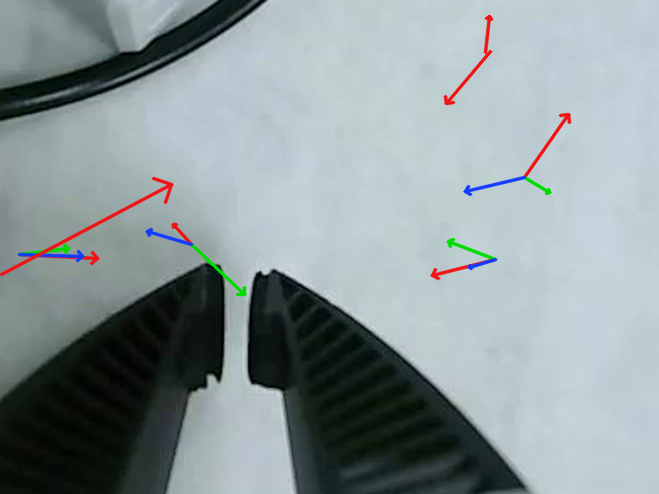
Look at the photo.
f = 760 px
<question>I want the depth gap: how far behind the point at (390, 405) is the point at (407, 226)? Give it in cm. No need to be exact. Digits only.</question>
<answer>7</answer>
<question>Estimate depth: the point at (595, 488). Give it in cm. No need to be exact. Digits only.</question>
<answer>19</answer>
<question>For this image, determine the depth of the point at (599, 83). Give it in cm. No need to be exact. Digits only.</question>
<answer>18</answer>
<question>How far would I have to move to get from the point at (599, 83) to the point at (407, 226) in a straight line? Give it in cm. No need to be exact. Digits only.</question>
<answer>6</answer>
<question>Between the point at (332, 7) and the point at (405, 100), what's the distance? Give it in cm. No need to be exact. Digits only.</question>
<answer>3</answer>
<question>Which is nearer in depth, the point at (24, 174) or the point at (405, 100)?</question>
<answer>point at (24, 174)</answer>
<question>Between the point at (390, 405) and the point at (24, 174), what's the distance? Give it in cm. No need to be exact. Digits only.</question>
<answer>9</answer>
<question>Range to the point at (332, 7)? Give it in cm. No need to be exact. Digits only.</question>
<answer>17</answer>
